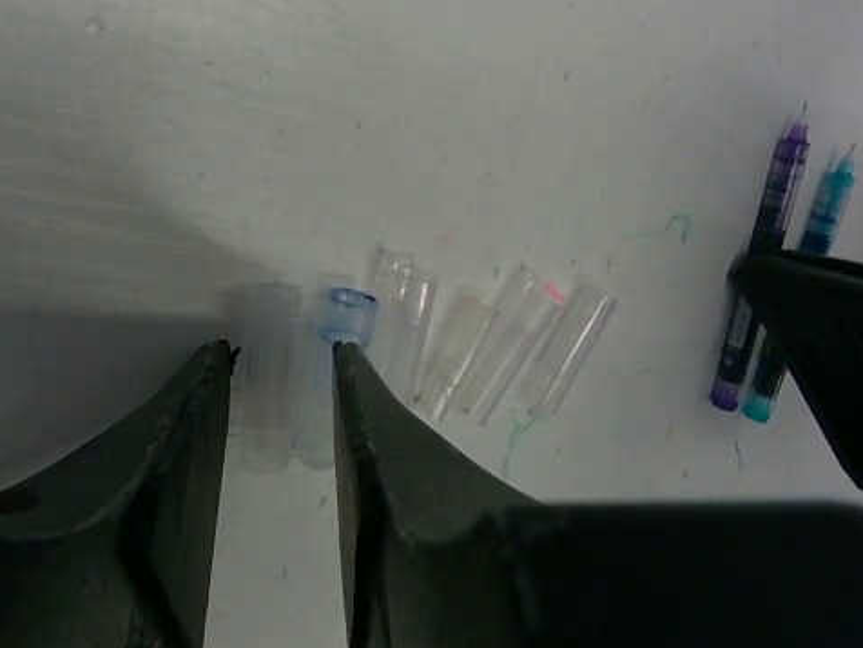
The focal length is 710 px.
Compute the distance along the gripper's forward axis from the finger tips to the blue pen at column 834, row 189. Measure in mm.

120

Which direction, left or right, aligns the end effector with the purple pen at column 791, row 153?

right

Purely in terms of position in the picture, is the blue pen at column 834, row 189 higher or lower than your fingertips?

higher

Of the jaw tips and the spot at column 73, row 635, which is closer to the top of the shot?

the jaw tips

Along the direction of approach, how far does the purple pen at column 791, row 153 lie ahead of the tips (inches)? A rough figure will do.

4

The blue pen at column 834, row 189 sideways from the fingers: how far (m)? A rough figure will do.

right 0.21

